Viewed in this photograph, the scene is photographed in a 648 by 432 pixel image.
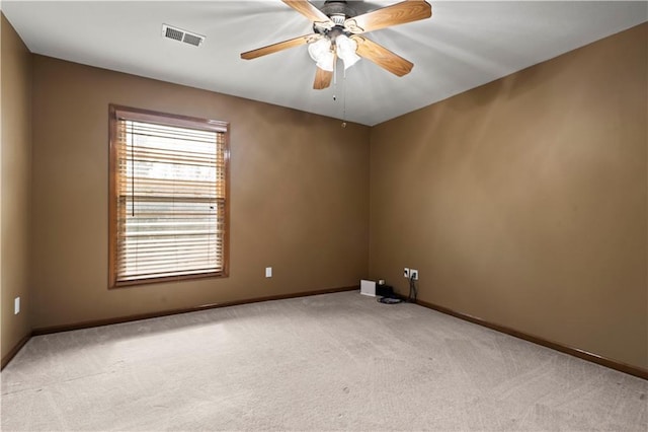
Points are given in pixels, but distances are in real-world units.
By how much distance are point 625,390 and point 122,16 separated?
4.22m

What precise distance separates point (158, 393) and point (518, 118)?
3641 millimetres

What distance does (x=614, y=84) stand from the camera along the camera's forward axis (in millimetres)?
2432

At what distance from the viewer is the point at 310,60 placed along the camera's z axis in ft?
9.43

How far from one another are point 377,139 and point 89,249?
3.77m

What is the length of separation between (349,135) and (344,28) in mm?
2633

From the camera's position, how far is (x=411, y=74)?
316 cm

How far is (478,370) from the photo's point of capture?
2.34 m

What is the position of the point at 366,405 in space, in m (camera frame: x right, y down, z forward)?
(0.25, 1.12, 1.92)

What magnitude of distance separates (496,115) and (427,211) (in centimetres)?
131

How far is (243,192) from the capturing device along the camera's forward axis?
3.91m

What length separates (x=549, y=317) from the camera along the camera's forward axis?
2.79m

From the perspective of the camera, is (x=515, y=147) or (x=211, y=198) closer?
(x=515, y=147)

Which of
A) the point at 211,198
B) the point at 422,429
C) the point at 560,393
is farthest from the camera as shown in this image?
the point at 211,198

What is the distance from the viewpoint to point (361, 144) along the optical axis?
15.9 feet

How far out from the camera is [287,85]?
136 inches

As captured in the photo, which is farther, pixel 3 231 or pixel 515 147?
pixel 515 147

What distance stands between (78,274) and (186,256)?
967mm

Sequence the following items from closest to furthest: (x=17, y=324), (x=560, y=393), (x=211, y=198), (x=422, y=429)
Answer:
(x=422, y=429) < (x=560, y=393) < (x=17, y=324) < (x=211, y=198)

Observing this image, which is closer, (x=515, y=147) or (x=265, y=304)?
(x=515, y=147)

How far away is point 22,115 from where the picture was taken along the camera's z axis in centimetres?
264

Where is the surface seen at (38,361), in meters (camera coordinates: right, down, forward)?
(-2.11, 1.08, 2.40)

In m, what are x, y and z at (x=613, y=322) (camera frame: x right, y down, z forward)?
(2.16, 0.80, 2.42)
